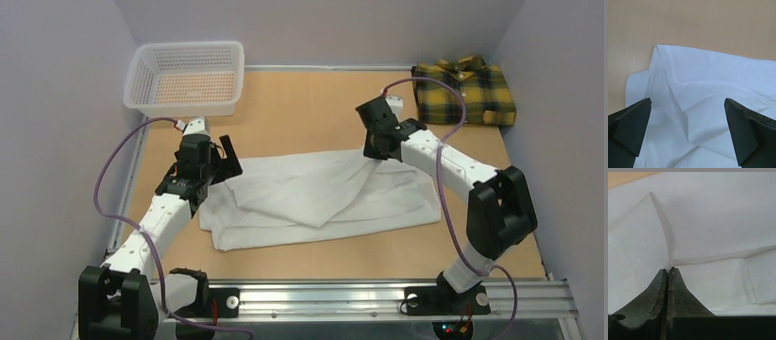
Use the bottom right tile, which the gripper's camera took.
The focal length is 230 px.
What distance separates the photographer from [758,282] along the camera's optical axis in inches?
9.64

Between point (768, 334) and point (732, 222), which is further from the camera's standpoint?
point (732, 222)

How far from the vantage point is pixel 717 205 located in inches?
8.94

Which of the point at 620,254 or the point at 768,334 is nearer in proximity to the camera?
the point at 768,334

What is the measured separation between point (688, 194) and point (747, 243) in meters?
0.08

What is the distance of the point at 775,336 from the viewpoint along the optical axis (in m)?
0.03

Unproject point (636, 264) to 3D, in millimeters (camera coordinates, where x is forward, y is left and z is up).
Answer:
(232, 57, -8)

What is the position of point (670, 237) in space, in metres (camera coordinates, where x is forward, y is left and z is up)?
(0.229, 0.022, 0.019)

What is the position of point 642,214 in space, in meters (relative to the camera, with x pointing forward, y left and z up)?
(0.222, 0.049, 0.041)

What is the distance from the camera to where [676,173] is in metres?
0.22

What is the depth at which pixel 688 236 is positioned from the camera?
0.761 ft

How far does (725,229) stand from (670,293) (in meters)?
0.14

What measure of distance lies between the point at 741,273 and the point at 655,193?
118mm

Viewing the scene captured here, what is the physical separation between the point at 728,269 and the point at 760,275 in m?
0.04

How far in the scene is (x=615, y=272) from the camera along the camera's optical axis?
233 mm

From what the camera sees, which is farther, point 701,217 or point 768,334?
point 701,217

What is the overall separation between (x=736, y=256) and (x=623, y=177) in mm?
138

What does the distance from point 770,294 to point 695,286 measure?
0.08 metres

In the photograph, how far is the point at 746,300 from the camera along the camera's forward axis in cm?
24.8

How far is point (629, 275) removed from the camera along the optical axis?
23.5cm

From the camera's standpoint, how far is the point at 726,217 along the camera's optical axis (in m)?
0.23
